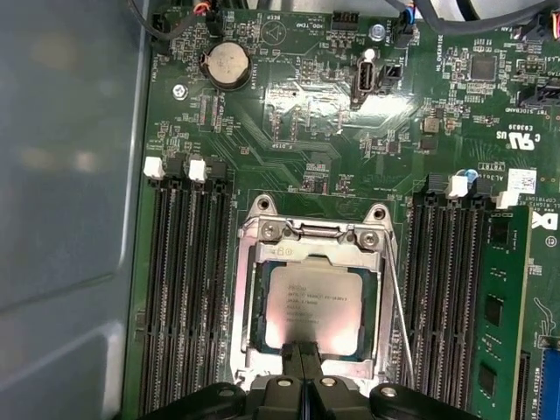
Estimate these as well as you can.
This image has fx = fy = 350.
<question>Let's figure out how wide the chip at 483,65 is. Give it in centimeters. A rough figure will do. Format: JSON</question>
<answer>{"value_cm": 1}</answer>
<question>Find the depth of the green motherboard. Give it in centimeters. A rough figure will do. Format: JSON</question>
<answer>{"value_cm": 17}</answer>
<question>What's the camera depth reading for the chip at 483,65? Give it in centimeters. A rough figure will do. Format: JSON</question>
<answer>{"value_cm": 17}</answer>
